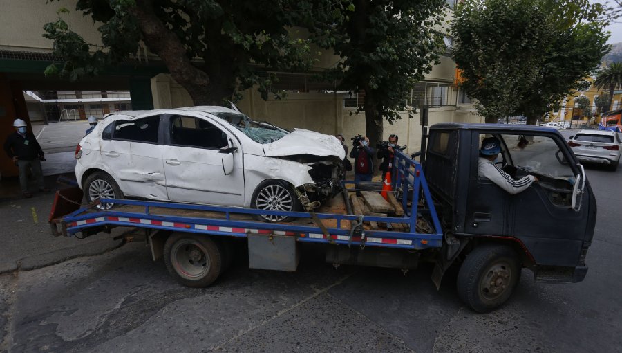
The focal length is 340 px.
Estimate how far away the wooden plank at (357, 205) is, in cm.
460.5
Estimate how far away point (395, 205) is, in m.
4.465
